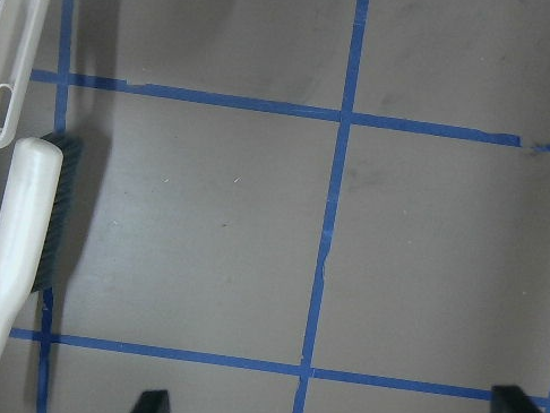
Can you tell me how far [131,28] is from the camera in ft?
1.472

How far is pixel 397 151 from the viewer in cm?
45.9

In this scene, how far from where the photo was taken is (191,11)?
1.459 feet

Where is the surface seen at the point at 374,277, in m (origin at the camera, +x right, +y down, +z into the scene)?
(0.091, 0.065, 0.479)

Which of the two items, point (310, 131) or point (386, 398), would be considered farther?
point (386, 398)

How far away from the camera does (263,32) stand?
1.462 ft

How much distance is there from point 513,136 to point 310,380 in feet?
0.947

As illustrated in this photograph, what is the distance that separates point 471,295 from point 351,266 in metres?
0.114

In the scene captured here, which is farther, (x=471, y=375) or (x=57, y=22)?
(x=471, y=375)

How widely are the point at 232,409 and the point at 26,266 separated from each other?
0.751ft

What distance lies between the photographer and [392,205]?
467 mm

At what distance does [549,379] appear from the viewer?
0.490 metres

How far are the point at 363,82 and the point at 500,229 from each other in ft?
0.591

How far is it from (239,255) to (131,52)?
0.651 feet

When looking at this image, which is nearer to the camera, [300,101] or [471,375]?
[300,101]

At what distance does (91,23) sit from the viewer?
0.449 meters

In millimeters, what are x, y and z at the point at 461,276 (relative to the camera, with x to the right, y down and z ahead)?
(170, 64, 476)

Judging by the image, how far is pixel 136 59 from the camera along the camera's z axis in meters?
0.453

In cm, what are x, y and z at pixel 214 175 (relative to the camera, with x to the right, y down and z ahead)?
(-5.3, -2.7, 46.8)

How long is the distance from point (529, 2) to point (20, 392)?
578 mm

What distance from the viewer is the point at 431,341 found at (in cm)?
48.7
